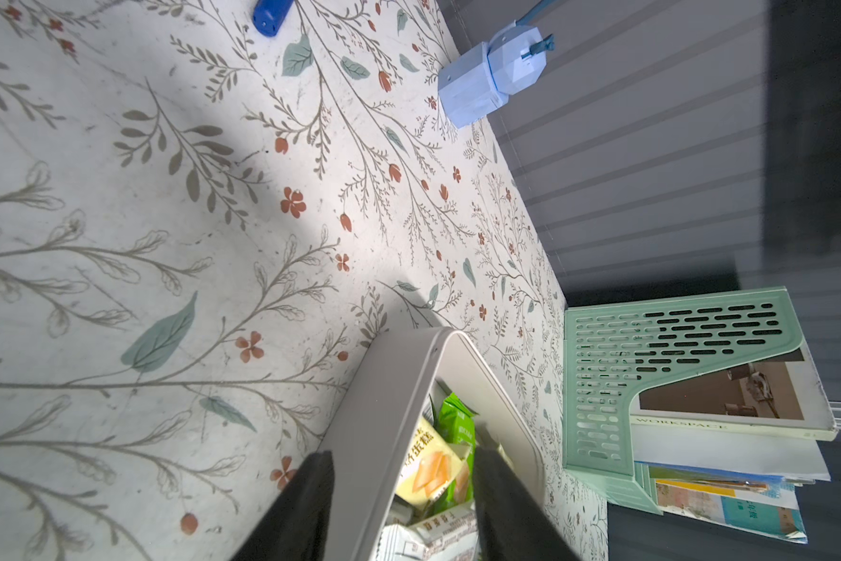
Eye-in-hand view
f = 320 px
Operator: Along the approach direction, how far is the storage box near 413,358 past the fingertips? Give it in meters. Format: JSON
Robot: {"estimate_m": 0.084}
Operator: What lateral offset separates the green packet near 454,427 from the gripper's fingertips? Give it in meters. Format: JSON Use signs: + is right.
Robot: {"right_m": 0.041}
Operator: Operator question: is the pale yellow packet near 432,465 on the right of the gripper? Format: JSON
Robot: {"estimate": true}
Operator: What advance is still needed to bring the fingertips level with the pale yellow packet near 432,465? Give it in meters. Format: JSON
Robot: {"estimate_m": 0.066}
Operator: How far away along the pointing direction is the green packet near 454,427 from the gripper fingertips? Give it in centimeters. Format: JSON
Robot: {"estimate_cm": 10.3}
